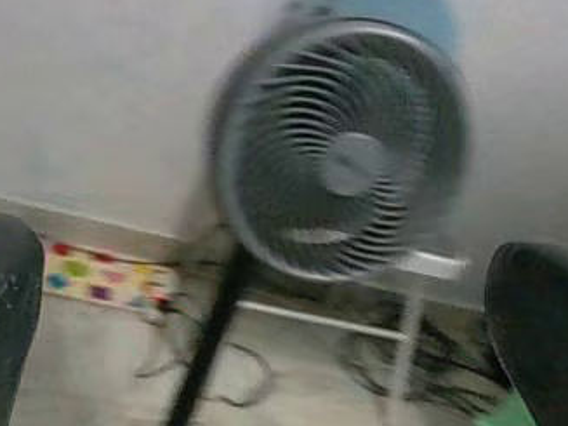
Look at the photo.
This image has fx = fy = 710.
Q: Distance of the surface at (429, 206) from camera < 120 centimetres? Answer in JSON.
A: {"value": true}
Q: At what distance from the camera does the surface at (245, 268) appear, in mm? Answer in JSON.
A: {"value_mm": 826}
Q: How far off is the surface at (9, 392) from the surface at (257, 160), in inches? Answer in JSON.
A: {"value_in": 23.2}
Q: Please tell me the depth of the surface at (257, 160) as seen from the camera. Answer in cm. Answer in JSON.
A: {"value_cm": 67.2}
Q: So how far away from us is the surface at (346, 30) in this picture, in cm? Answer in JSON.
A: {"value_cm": 65.1}
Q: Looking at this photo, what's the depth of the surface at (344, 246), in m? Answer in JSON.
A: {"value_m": 0.722}
